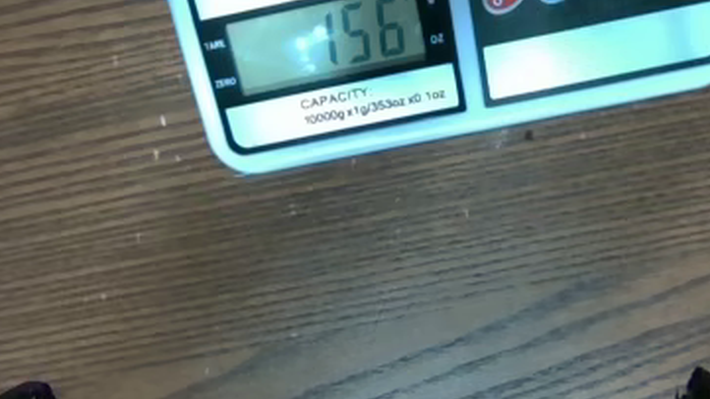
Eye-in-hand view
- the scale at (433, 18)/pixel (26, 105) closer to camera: scale at (433, 18)
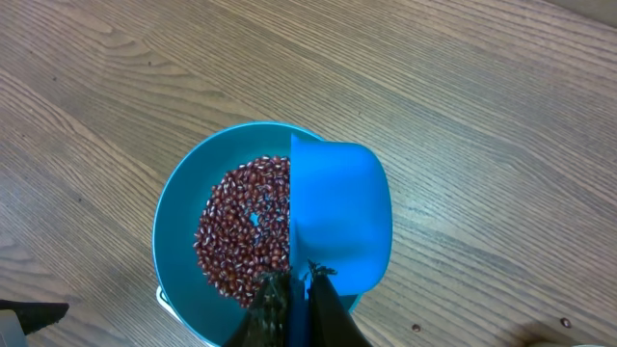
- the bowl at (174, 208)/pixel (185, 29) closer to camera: bowl at (174, 208)
